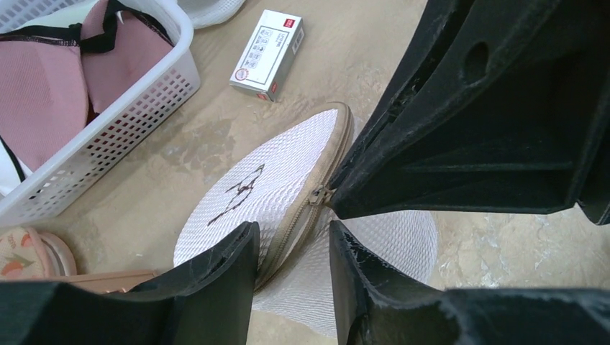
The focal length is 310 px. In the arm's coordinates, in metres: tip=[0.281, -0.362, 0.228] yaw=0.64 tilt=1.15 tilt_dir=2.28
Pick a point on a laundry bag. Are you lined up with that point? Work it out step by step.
Laundry bag: pixel (270, 192)
Spot straight below the gripper: (294, 225)
Offset right in the picture: about -0.012 m
Offset up in the picture: about 0.017 m
Picture right, in the arm's axes = (cos(yaw), sin(yaw)) = (cos(0.64), sin(0.64)) = (0.802, 0.597)
Picture up, in the arm's axes = (-sin(yaw), cos(yaw)) = (-0.597, 0.802)
Move = offset right * picture right + offset up * picture up = -0.012 * (0.802, 0.597) + 0.017 * (-0.597, 0.802) = (-0.020, 0.006) m
Target = tip + move = (0.281, -0.362) + (-0.020, 0.006) = (0.261, -0.356) m
Distance to move = sqrt((-0.020)^2 + 0.006^2) = 0.021 m
Lined up (within 0.02 m)? 0.021 >= 0.02, so no
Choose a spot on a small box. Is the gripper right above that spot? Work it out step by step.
Small box: pixel (259, 75)
Spot straight below the gripper: (294, 225)
Offset right in the picture: about -0.082 m
Offset up in the picture: about 0.208 m
Picture right, in the arm's axes = (cos(yaw), sin(yaw)) = (cos(0.64), sin(0.64)) = (0.802, 0.597)
Picture up, in the arm's axes = (-sin(yaw), cos(yaw)) = (-0.597, 0.802)
Move = offset right * picture right + offset up * picture up = -0.082 * (0.802, 0.597) + 0.208 * (-0.597, 0.802) = (-0.190, 0.118) m
Target = tip + move = (0.281, -0.362) + (-0.190, 0.118) = (0.091, -0.244) m
Distance to move = sqrt((-0.190)^2 + 0.118^2) = 0.224 m
Lined up (within 0.02 m)? 0.224 >= 0.02, so no
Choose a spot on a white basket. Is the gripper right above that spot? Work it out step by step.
White basket: pixel (88, 157)
Spot straight below the gripper: (294, 225)
Offset right in the picture: about -0.278 m
Offset up in the picture: about 0.105 m
Picture right, in the arm's axes = (cos(yaw), sin(yaw)) = (cos(0.64), sin(0.64)) = (0.802, 0.597)
Picture up, in the arm's axes = (-sin(yaw), cos(yaw)) = (-0.597, 0.802)
Move = offset right * picture right + offset up * picture up = -0.278 * (0.802, 0.597) + 0.105 * (-0.597, 0.802) = (-0.286, -0.082) m
Target = tip + move = (0.281, -0.362) + (-0.286, -0.082) = (-0.005, -0.444) m
Distance to move = sqrt((-0.286)^2 + (-0.082)^2) = 0.298 m
Lined up (within 0.02 m)? 0.298 >= 0.02, so no
